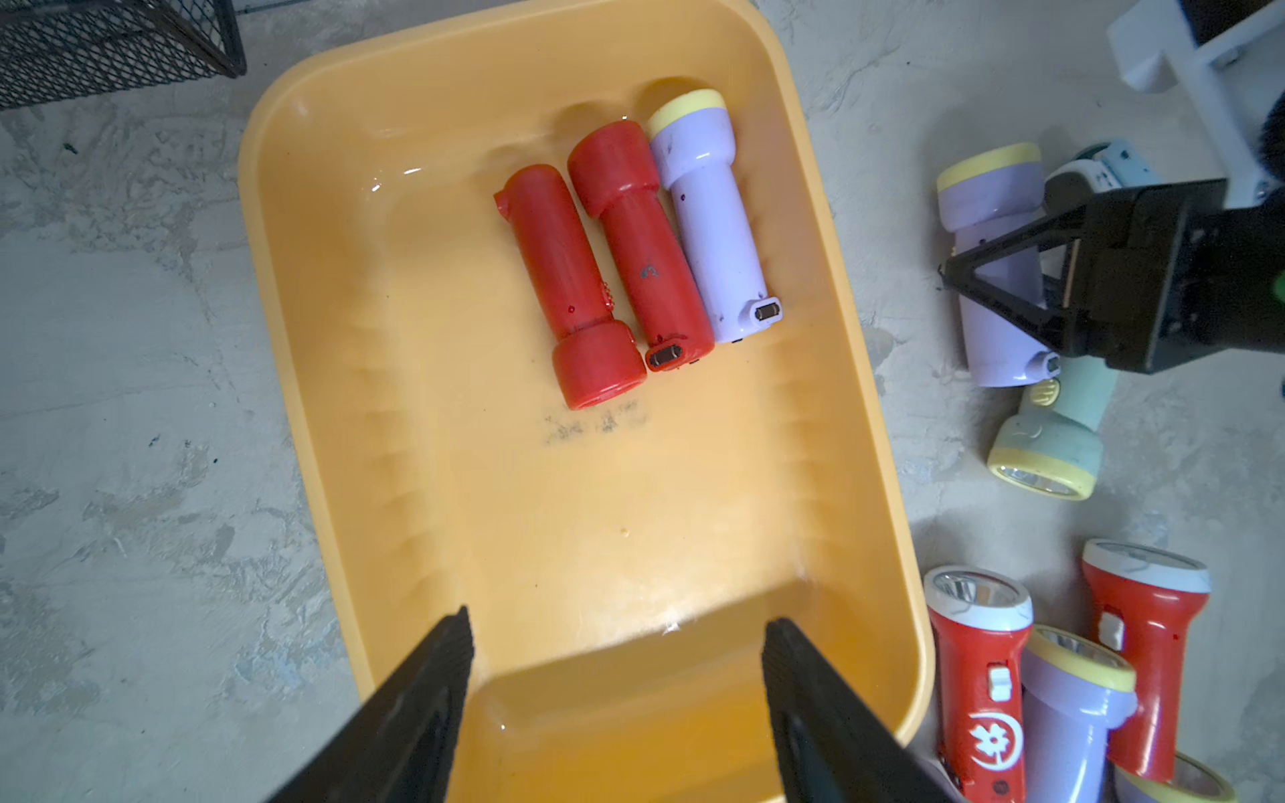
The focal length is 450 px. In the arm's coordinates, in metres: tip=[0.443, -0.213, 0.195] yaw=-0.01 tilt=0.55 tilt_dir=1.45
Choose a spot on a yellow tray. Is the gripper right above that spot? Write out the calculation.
Yellow tray: at (622, 530)
Spot straight below the gripper: (605, 506)
Offset right in the picture ~ 0.011 m
Offset up in the picture ~ -0.014 m
Picture right, in the arm's axes = (cos(yaw), sin(yaw)) = (cos(-0.01), sin(-0.01)) = (1.000, -0.010)
Picture up, in the arm's axes = (-sin(yaw), cos(yaw)) = (0.010, 1.000)
Move = offset right * picture right + offset up * picture up = 0.011 * (1.000, -0.010) + (-0.014) * (0.010, 1.000) = (0.011, -0.014) m
Target = tip + move = (0.443, -0.213) + (0.011, -0.014) = (0.454, -0.227) m
Length of the move = sqrt(0.011**2 + (-0.014)**2) = 0.018 m
Lined up (within 0.02 m)? 0.018 < 0.02, so yes
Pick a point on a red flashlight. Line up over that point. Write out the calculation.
Red flashlight: at (609, 165)
Spot straight below the gripper: (605, 506)
Offset right in the picture ~ 0.001 m
Offset up in the picture ~ 0.167 m
Picture right, in the arm's axes = (cos(yaw), sin(yaw)) = (cos(-0.01), sin(-0.01)) = (1.000, -0.010)
Picture up, in the arm's axes = (-sin(yaw), cos(yaw)) = (0.010, 1.000)
Move = offset right * picture right + offset up * picture up = 0.001 * (1.000, -0.010) + 0.167 * (0.010, 1.000) = (0.003, 0.167) m
Target = tip + move = (0.443, -0.213) + (0.003, 0.167) = (0.446, -0.046) m
Length of the move = sqrt(0.003**2 + 0.167**2) = 0.167 m
Lined up to begin with (within 0.02 m)? 0.167 >= 0.02, so no
